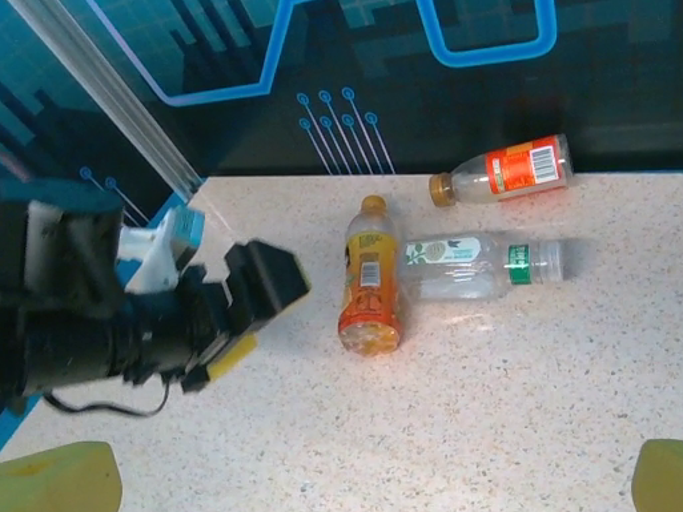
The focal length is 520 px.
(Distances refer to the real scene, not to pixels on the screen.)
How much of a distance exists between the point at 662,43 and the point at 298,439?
1.656 feet

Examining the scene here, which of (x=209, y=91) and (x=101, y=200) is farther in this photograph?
(x=209, y=91)

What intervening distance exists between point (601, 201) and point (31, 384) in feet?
1.758

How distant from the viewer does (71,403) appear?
27.27 inches

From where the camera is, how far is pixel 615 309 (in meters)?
0.463

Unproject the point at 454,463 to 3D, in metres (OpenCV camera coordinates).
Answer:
(0.096, 0.177, 0.433)

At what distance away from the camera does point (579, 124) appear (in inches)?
22.01

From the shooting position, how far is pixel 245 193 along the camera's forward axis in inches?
33.67

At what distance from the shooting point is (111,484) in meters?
0.093

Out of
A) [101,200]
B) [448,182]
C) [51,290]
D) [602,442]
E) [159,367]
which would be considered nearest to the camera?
[51,290]

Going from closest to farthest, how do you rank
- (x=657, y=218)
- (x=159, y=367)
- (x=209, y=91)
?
1. (x=159, y=367)
2. (x=657, y=218)
3. (x=209, y=91)

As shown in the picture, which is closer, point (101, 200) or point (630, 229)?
point (101, 200)

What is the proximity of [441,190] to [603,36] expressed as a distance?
0.733 feet

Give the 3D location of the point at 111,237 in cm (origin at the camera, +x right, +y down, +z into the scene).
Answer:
(-13.2, -1.1, 30.6)

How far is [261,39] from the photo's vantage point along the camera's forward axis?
661 millimetres

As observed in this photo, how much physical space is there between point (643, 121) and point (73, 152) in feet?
2.570

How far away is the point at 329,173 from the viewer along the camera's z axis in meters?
0.804

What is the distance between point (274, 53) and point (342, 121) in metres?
0.121

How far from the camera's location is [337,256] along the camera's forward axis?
66.5 cm

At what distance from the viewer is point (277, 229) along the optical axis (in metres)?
0.754

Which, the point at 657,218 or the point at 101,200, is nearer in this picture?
the point at 101,200

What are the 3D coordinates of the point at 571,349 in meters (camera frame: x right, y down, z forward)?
(0.207, 0.084, 0.456)

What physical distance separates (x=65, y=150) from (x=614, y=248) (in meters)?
0.772
